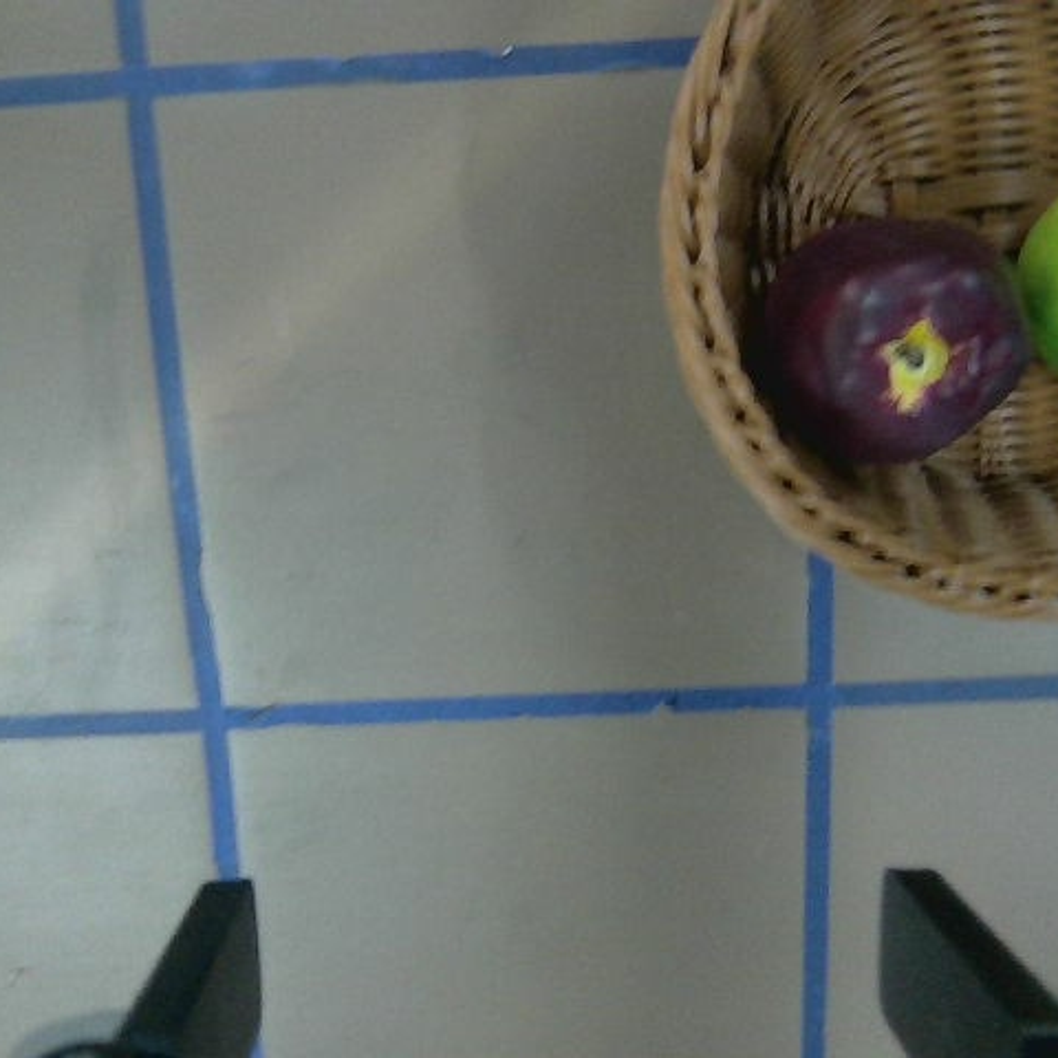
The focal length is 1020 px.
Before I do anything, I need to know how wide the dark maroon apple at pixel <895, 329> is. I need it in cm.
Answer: 7.4 cm.
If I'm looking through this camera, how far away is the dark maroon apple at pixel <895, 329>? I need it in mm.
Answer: 289 mm.
